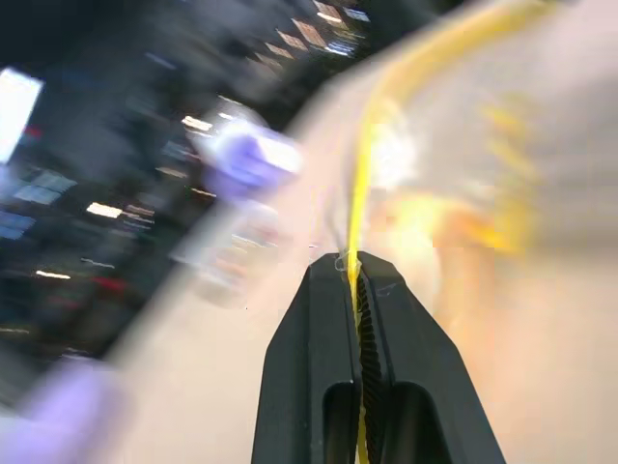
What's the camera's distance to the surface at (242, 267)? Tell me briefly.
Depth: 432 millimetres.
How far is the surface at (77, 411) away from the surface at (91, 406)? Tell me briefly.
About 11 millimetres apart.
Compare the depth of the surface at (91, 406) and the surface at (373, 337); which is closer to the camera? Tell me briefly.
The surface at (373, 337) is closer.
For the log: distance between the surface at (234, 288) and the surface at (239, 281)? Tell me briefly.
Around 12 millimetres.
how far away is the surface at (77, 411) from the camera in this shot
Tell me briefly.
Close to 338 millimetres.
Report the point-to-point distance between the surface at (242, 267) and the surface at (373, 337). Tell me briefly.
Best guess: 375 millimetres.
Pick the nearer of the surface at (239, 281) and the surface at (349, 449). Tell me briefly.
Closer: the surface at (349, 449)
